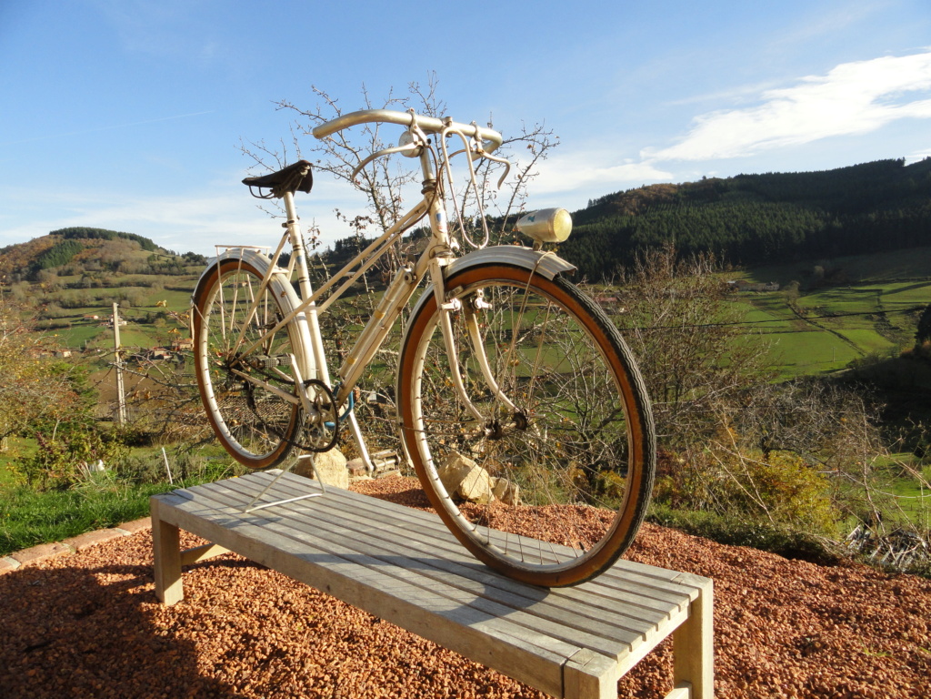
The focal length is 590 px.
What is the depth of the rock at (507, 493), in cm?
389.5
